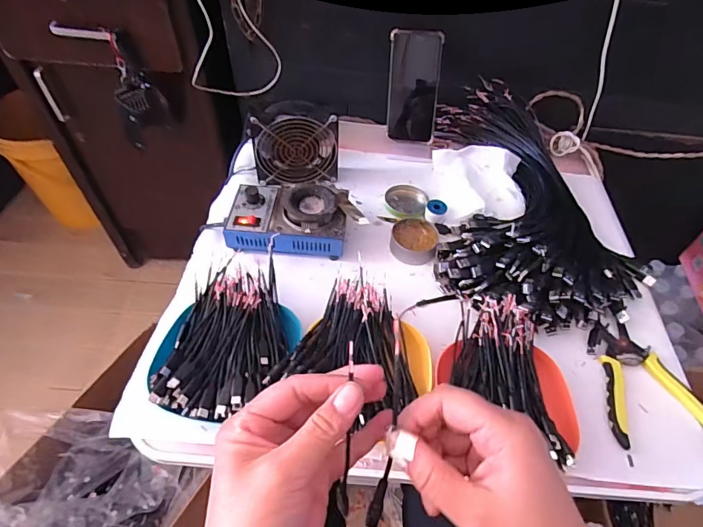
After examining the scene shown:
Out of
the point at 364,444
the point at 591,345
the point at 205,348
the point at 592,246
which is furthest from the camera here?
the point at 592,246

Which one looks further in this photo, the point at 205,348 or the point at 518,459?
the point at 205,348

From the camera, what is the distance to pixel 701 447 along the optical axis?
0.424m

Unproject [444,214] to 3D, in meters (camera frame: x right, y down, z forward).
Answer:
(0.137, -0.071, 0.630)

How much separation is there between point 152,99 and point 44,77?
18.2 centimetres

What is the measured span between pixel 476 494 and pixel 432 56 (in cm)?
60.9

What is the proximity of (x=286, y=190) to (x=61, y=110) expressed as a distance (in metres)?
0.545

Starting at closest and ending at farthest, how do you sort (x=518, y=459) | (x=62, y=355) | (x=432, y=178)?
(x=518, y=459) < (x=432, y=178) < (x=62, y=355)

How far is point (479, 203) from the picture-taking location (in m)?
0.613

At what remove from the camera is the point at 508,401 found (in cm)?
40.6

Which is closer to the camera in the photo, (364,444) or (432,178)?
(364,444)

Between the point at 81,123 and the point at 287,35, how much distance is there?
469 mm

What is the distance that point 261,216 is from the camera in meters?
0.568

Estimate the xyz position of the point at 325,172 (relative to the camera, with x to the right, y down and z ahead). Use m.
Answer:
(-0.037, -0.138, 0.666)

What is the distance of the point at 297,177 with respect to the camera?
658mm

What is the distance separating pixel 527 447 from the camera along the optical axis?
224 mm

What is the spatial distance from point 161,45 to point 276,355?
558 millimetres

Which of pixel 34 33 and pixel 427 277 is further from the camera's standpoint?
pixel 34 33

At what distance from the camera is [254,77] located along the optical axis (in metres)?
0.744

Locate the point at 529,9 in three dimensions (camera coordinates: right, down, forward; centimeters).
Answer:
(42.7, -60.8, 101.6)

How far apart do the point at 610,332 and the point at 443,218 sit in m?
0.262

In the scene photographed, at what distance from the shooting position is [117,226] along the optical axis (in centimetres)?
110.5

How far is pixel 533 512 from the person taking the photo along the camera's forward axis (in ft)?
0.702
